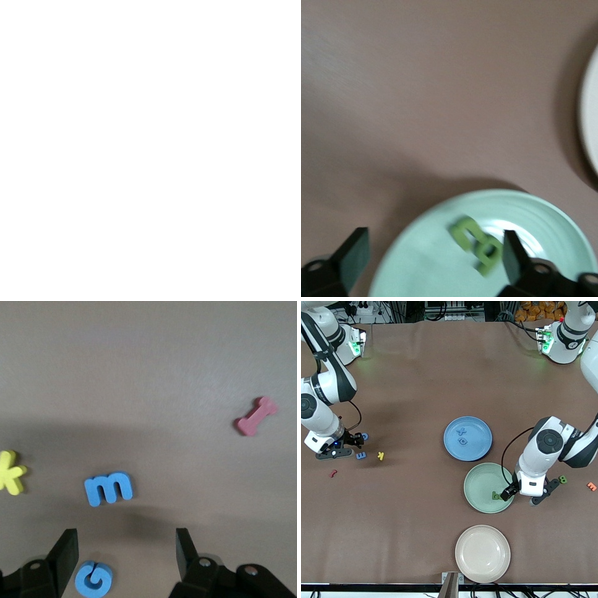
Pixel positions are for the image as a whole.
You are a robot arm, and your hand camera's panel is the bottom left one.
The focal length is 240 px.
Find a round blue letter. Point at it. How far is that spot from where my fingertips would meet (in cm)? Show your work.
Where the fingertips would meet: at (126, 537), depth: about 16.4 cm
Round blue letter: at (93, 580), depth: about 20.8 cm
Ahead = object depth - fingertip depth = 20.8 - 16.4 = 4.4 cm
Right of the fingertips: about -3.2 cm
Down from the fingertips: about 5.4 cm
Distance = sqrt(ahead^2 + right^2 + down^2) = sqrt(4.4^2 + (-3.2)^2 + 5.4^2) = 7.7 cm
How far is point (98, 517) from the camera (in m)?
0.21
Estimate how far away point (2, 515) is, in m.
0.21
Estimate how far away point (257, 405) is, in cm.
19.2
